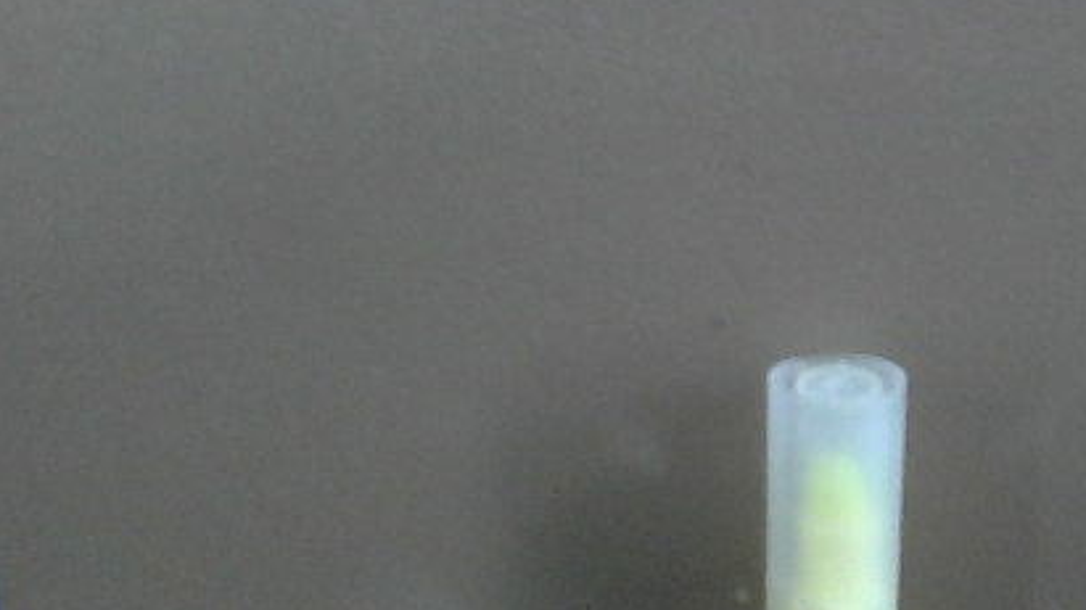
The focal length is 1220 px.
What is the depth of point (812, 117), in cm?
13.9
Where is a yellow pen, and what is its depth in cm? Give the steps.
Position in the image: (833, 407)
Opposite edges: (768, 593), (895, 594)
Size in pixels = sqrt((895 - 768)^2 + (594 - 593)^2) = 127 px
Real size: about 1.4 cm
Depth = focal length * real size / size in pixels = 1220 * 1.4 / 127 = 13.4 cm
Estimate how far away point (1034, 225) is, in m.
0.143
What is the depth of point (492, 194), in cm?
14.0
